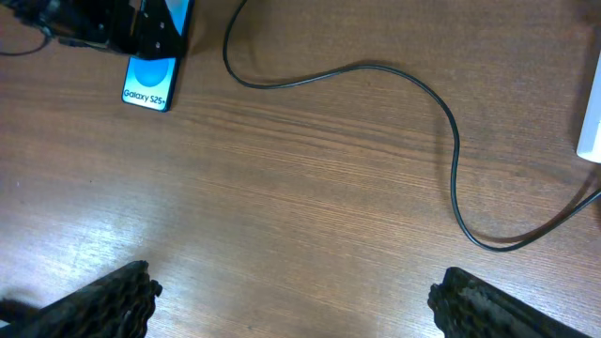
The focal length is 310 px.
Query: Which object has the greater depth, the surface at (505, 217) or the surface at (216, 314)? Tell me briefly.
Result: The surface at (216, 314) is deeper.
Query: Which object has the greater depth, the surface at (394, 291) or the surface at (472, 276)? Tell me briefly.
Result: The surface at (394, 291) is deeper.
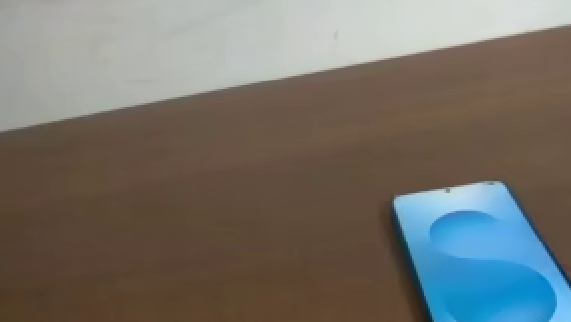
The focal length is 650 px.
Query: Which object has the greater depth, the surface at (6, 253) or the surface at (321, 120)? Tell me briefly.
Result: The surface at (321, 120) is deeper.
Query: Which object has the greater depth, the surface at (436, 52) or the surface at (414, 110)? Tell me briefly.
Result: The surface at (436, 52) is deeper.
